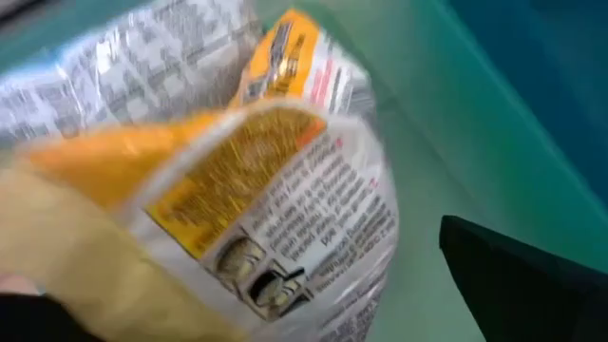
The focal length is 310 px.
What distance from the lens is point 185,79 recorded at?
116 mm

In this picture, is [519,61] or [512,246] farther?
[519,61]

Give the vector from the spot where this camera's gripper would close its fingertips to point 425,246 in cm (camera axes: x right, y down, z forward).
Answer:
(5.9, 2.3, 6.8)

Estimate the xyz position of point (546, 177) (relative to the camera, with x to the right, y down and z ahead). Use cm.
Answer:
(14.4, 0.2, 18.3)

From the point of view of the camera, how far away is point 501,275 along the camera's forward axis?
78mm

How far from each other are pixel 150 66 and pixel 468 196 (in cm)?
17.6

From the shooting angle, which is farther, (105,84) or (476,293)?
(105,84)

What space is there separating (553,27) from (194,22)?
216mm

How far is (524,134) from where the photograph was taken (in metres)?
0.185

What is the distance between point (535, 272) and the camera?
6.8 centimetres

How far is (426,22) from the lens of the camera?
0.189m

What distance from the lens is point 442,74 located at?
0.187 metres

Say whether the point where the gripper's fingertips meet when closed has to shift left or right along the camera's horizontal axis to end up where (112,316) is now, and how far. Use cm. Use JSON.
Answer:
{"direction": "left", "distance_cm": 4.5}

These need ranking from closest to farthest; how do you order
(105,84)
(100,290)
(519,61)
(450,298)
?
(100,290)
(105,84)
(519,61)
(450,298)

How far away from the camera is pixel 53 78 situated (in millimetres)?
110

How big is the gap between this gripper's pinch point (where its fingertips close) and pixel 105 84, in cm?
9.7

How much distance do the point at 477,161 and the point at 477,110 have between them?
0.031m

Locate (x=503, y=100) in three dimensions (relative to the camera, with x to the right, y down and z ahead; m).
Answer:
(0.121, -0.045, 0.186)

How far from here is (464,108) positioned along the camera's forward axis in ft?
0.610

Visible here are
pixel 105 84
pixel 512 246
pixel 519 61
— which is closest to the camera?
pixel 512 246

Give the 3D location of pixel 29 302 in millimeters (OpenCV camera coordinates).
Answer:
(-37, 17, 41)

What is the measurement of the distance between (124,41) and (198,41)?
2.6 centimetres

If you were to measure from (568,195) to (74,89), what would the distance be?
0.254 metres

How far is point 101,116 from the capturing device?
10.9 centimetres

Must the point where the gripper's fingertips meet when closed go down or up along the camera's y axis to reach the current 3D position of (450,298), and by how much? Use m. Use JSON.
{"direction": "down", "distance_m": 0.053}

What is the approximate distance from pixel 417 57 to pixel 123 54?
0.158 meters

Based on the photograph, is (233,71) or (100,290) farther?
(233,71)
